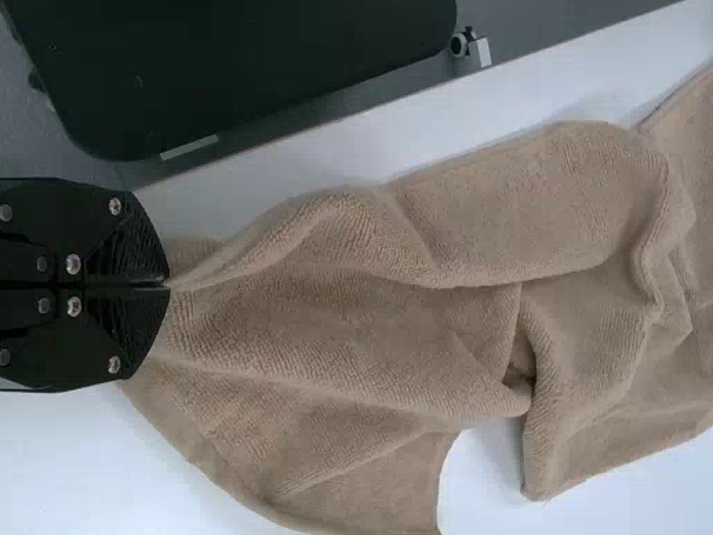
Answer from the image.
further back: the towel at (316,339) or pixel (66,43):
pixel (66,43)
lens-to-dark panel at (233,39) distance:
70 cm
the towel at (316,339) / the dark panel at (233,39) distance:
56 cm
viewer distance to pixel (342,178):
28 cm
